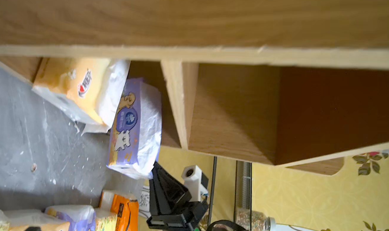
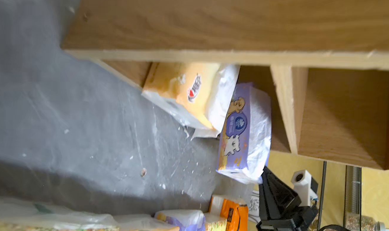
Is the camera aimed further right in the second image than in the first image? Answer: no
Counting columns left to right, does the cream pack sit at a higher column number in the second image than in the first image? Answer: yes
